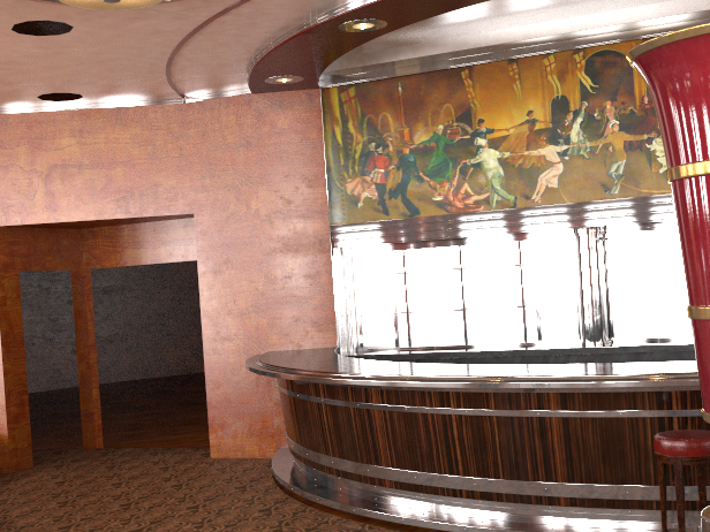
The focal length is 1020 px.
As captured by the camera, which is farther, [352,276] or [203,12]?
[352,276]

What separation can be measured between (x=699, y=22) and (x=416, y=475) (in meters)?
4.48

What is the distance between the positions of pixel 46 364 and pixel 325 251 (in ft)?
37.6

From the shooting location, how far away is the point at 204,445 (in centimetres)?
1135

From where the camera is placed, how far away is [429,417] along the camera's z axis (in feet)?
21.8

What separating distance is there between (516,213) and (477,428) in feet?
10.4

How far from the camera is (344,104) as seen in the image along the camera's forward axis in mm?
9839

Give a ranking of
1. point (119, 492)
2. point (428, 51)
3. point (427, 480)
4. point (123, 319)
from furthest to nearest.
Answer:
point (123, 319) → point (428, 51) → point (119, 492) → point (427, 480)

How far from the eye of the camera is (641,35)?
8.67 meters

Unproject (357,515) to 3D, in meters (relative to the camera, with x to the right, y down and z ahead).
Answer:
(0.02, 1.84, 7.47)

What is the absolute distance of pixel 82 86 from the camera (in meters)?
9.33

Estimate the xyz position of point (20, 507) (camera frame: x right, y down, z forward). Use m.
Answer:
(-2.75, 1.99, 8.29)

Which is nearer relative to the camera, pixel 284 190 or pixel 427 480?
pixel 427 480

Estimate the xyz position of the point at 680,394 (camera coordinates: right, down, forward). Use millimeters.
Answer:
(1846, 730, 5811)

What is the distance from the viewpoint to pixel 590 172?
8.91m

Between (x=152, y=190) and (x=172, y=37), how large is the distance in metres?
2.69

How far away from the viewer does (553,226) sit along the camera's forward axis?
903 cm

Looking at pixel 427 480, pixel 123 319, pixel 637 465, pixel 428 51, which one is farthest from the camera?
pixel 123 319

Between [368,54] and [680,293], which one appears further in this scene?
[368,54]

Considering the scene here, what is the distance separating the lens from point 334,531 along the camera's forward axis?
22.4ft

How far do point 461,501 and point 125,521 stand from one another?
8.55ft

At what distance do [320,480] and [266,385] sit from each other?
6.95 ft

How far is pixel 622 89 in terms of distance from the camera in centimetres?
880
